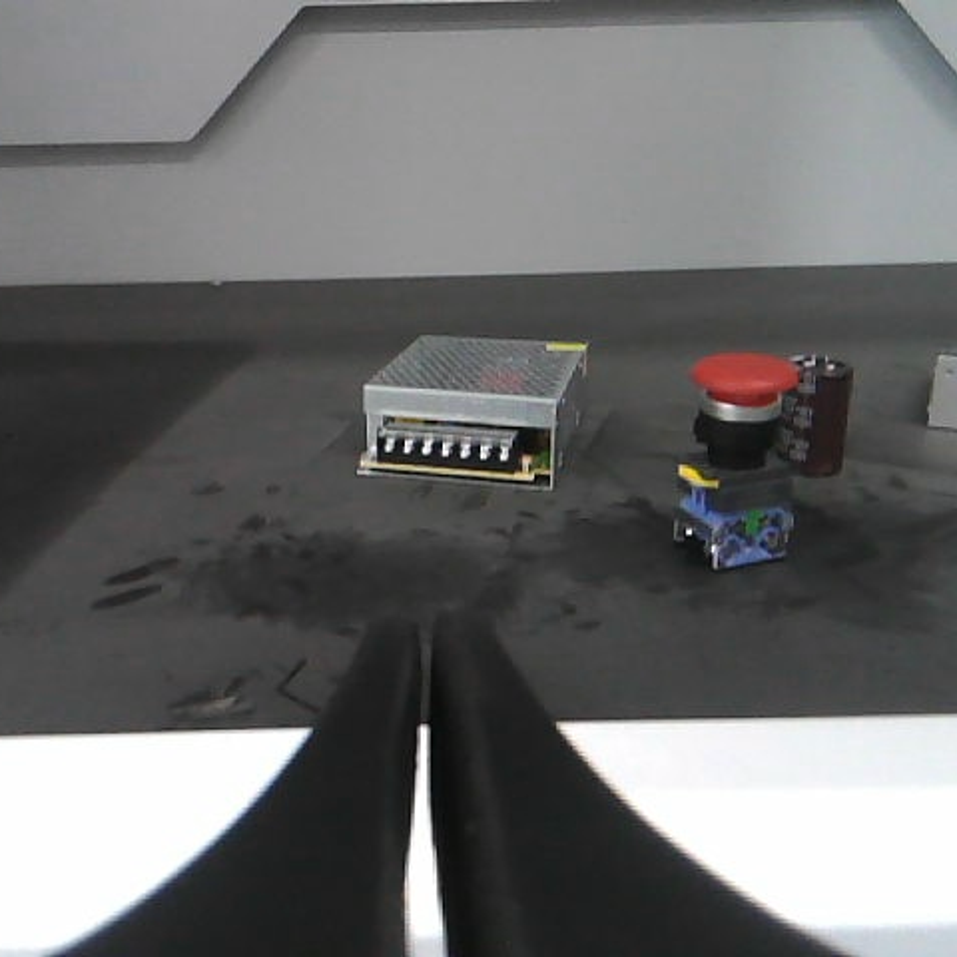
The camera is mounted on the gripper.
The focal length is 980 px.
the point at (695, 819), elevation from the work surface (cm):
2.3
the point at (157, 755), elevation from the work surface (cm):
1.9
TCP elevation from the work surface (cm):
11.4
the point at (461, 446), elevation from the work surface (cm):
1.8
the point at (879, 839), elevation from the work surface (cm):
2.2
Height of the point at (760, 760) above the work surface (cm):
2.3
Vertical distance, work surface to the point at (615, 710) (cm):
0.0
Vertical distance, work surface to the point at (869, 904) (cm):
1.8
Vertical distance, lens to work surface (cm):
18.4
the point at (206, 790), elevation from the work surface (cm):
1.6
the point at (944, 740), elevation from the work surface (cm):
2.3
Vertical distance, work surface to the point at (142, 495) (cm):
0.0
